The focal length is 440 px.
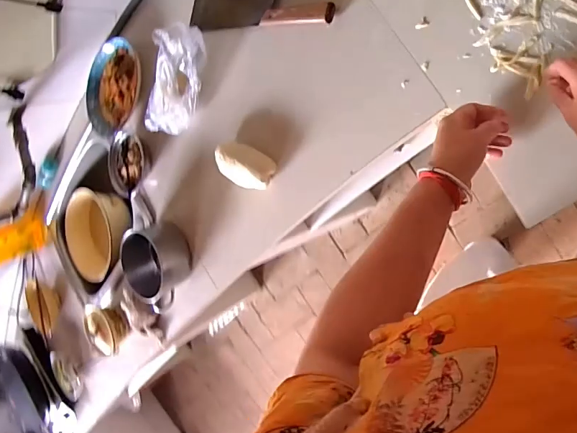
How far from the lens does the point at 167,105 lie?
0.74m

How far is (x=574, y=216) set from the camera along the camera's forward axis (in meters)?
1.06

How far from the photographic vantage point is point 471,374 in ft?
0.67

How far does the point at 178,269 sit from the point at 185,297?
0.06 m

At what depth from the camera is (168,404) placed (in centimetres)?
262.4

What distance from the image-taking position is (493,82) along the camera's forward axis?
49.1 centimetres

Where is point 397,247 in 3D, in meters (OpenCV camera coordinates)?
(0.105, 0.030, 0.417)

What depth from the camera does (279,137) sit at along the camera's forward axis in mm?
687

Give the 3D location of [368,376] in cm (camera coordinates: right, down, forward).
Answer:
(4.7, 9.8, 25.6)

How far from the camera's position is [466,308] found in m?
0.24

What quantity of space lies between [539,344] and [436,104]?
406mm

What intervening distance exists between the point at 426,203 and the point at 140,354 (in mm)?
880

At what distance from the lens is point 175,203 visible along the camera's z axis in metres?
0.86

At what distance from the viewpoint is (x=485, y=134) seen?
1.410 feet

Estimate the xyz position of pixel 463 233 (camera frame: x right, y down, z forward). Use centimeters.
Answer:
(50.7, 4.5, 121.5)
